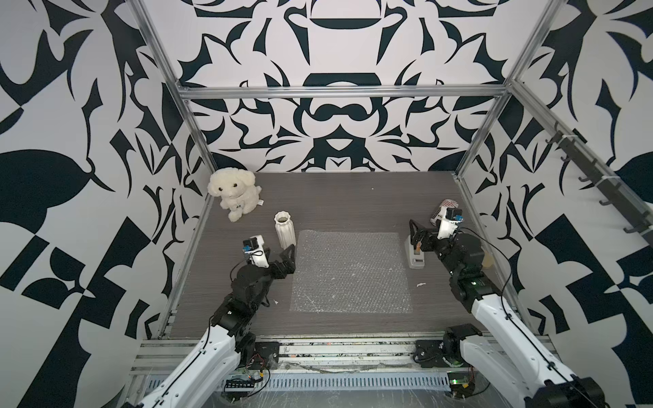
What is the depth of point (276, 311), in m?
0.84
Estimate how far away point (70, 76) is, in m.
0.56
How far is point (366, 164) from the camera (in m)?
1.24
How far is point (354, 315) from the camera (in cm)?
83.5
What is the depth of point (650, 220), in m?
0.52
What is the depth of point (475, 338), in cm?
64.3
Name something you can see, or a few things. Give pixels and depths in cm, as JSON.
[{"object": "right green circuit board", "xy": [463, 383], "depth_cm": 71.5}, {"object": "white plush dog toy", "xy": [237, 190], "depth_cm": 94.9}]
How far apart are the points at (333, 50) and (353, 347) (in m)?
0.94
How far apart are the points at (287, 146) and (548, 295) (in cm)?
107.0
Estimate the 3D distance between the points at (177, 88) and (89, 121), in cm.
37.6
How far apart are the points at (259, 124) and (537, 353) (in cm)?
107.2
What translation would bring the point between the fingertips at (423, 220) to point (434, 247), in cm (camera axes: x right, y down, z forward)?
-0.3, 6.5, -9.5
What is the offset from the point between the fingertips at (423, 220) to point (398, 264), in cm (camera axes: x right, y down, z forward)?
-4.4, 16.8, 12.7
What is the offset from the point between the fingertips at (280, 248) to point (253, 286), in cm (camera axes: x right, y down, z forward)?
-2.7, 5.1, -20.8
